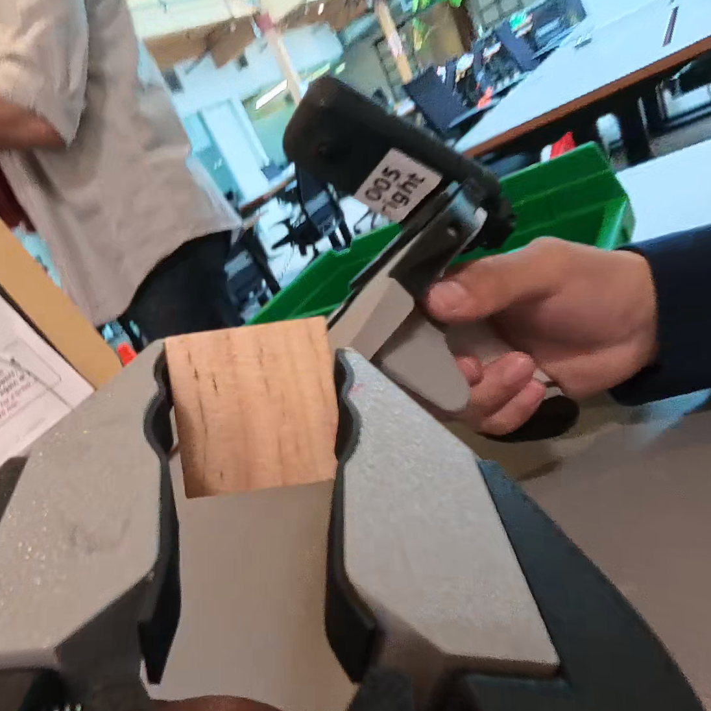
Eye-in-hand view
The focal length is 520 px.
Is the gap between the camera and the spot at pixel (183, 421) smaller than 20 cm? Yes
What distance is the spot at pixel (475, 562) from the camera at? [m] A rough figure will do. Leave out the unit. 0.08
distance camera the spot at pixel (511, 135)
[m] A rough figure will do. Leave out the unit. 1.74
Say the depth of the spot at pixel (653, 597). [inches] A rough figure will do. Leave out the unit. 9
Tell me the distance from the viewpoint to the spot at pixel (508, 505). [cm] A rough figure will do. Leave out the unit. 9
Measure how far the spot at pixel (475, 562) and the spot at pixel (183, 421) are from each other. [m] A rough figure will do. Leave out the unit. 0.07
